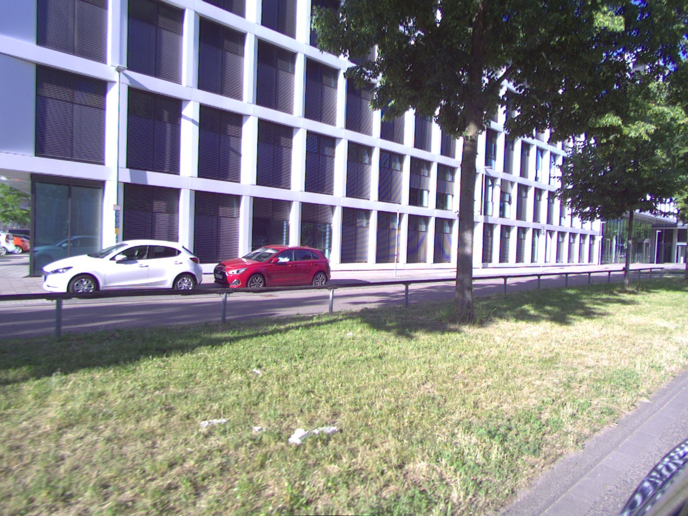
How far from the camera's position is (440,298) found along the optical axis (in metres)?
13.5

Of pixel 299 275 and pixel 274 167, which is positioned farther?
pixel 274 167

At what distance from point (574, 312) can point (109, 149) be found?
50.5 feet

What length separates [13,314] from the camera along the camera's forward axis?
8575 mm

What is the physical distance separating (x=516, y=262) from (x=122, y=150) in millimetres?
29763

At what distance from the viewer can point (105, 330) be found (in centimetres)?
706

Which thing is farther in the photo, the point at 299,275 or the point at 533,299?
the point at 299,275

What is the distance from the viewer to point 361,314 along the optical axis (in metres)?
9.27

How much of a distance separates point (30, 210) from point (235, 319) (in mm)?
9786

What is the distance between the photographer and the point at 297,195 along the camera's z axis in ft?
66.6

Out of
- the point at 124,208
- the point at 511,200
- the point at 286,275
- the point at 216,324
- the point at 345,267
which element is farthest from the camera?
the point at 511,200

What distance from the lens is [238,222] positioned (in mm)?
18585

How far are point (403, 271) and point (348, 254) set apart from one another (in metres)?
3.74

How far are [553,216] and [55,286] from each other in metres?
39.7

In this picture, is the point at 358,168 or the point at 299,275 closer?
the point at 299,275

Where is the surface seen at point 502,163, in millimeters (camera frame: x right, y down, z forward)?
(12106, -6965, 32895)

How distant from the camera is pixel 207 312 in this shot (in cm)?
962

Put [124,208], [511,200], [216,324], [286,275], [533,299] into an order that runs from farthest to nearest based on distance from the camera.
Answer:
[511,200] → [124,208] → [286,275] → [533,299] → [216,324]

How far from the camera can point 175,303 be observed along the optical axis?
36.3 ft

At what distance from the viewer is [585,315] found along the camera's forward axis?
9808mm

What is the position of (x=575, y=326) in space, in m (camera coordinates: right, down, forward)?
(4.31, 1.23, 8.13)

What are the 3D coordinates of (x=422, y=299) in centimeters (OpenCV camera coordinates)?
(242, 122, 1329)

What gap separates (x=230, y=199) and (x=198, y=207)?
4.92 ft
